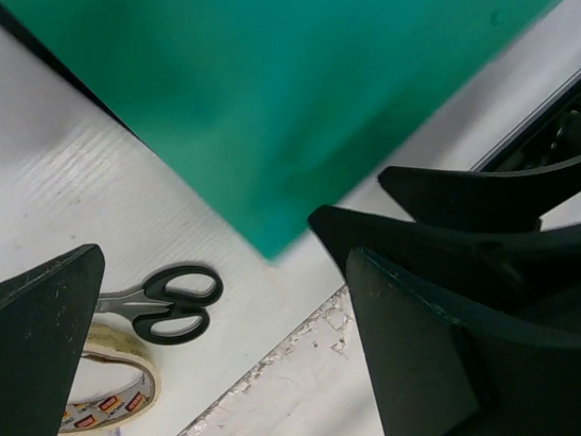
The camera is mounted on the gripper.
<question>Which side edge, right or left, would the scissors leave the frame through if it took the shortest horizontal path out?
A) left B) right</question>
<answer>A)</answer>
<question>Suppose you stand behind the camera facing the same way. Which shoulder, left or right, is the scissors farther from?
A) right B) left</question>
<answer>A)</answer>
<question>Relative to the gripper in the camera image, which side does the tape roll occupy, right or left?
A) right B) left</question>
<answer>B)</answer>
